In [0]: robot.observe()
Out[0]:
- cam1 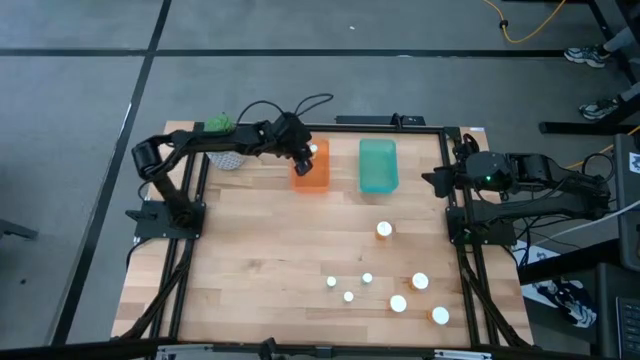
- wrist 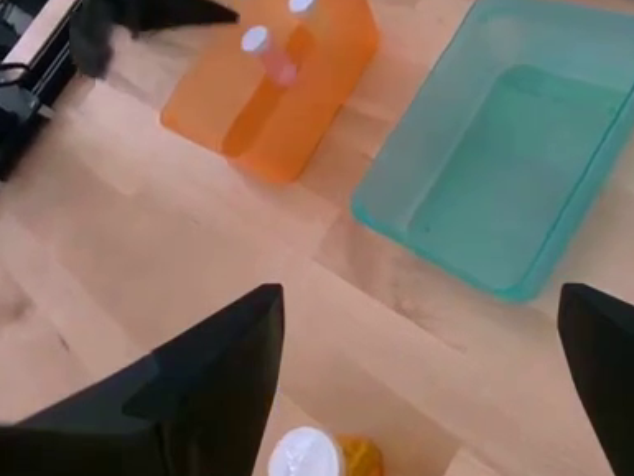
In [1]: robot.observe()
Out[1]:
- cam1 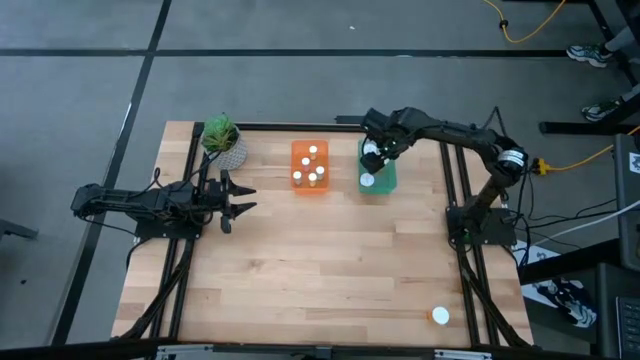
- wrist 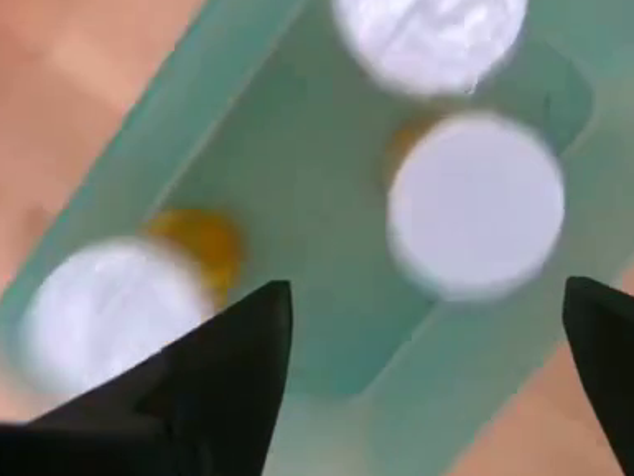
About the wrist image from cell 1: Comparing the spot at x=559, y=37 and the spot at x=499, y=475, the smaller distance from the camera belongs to the spot at x=559, y=37.
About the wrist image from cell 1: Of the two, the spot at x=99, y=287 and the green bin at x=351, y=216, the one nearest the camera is the spot at x=99, y=287.
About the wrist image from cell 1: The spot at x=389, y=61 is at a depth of 5.0 in.
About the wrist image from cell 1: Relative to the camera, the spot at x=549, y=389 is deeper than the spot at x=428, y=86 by 3.7 in.
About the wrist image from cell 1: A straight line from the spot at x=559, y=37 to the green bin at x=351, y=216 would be 4.0 in long.
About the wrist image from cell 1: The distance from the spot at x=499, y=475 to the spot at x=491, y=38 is 7.6 in.
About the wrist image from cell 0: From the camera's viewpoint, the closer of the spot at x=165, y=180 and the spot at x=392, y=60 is the spot at x=392, y=60.
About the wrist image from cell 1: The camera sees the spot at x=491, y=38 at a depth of 4.8 in.
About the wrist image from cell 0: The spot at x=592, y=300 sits 3.7 in from the camera.
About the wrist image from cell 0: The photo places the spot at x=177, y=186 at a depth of 21.8 in.
